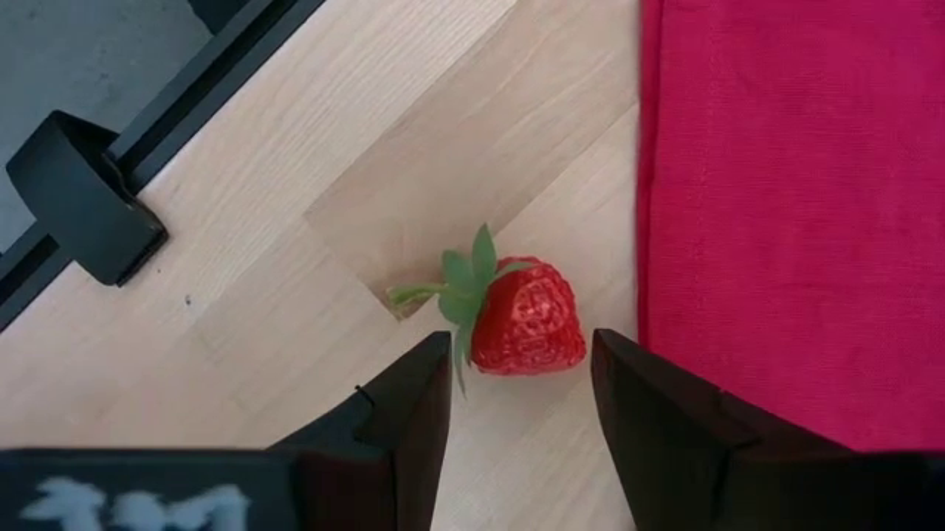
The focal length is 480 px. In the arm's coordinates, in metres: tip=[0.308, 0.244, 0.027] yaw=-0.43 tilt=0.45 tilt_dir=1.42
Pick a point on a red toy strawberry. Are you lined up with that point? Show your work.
Red toy strawberry: at (504, 303)
Where the gripper would land: (520, 349)
Error right in the picture ≈ -0.004 m
Error up in the picture ≈ 0.010 m
Picture right, in the arm's axes = (cos(yaw), sin(yaw)) = (cos(-0.43), sin(-0.43)) = (0.909, -0.417)
Picture up, in the arm's axes = (-sin(yaw), cos(yaw)) = (0.417, 0.909)
Move = error right × picture right + error up × picture up = -0.004 × (0.909, -0.417) + 0.010 × (0.417, 0.909) = (0.001, 0.011) m
Target = tip + move = (0.308, 0.244) + (0.001, 0.011) = (0.309, 0.255) m
Length of the move = √(0.001² + 0.011²) = 0.011 m
Lined up (within 0.02 m)? 0.011 < 0.02, so yes
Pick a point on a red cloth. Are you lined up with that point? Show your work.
Red cloth: at (792, 205)
Where the gripper would land: (520, 349)
Error right in the picture ≈ 0.073 m
Error up in the picture ≈ 0.038 m
Picture right, in the arm's axes = (cos(yaw), sin(yaw)) = (cos(-0.43), sin(-0.43)) = (0.909, -0.417)
Picture up, in the arm's axes = (-sin(yaw), cos(yaw)) = (0.417, 0.909)
Move = error right × picture right + error up × picture up = 0.073 × (0.909, -0.417) + 0.038 × (0.417, 0.909) = (0.082, 0.004) m
Target = tip + move = (0.308, 0.244) + (0.082, 0.004) = (0.390, 0.248) m
Length of the move = √(0.082² + 0.004²) = 0.082 m
Lined up (within 0.02 m)? 0.082 ≥ 0.02, so no
